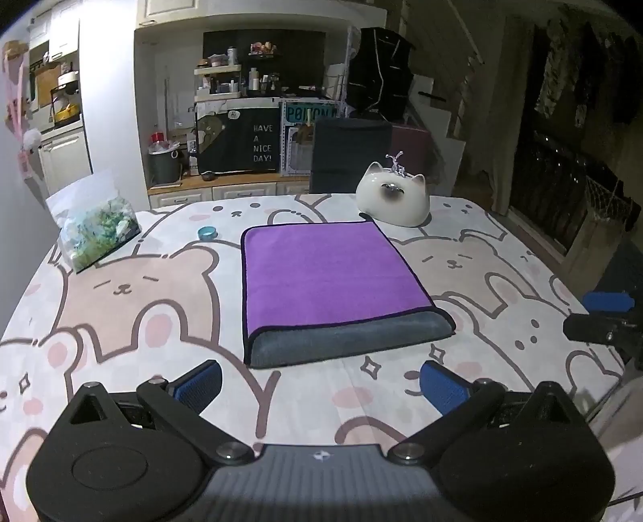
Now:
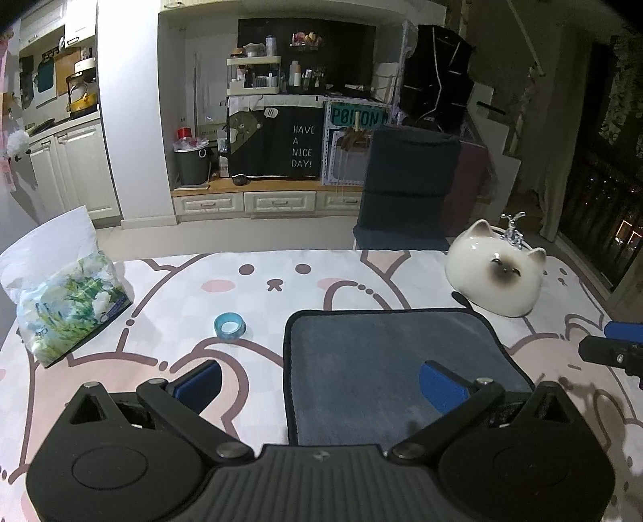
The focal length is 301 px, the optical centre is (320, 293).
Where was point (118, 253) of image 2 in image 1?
hidden
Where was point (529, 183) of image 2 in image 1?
[479, 165]
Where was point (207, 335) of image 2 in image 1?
[193, 239]
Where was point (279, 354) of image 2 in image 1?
[238, 246]
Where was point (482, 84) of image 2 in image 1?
[422, 76]
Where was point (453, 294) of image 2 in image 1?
[360, 214]
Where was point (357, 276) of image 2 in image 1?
[291, 207]
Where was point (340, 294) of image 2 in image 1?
[279, 216]
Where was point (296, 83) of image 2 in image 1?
[255, 88]
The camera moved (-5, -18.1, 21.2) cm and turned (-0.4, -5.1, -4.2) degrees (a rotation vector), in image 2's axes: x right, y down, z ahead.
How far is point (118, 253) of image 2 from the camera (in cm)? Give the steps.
Match in image 1: hidden, so can't triangulate
Depth ≈ 166.6 cm
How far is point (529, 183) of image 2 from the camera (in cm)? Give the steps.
Match in image 1: (479, 165)
Lens distortion: too large to triangulate
Depth ≈ 232.3 cm
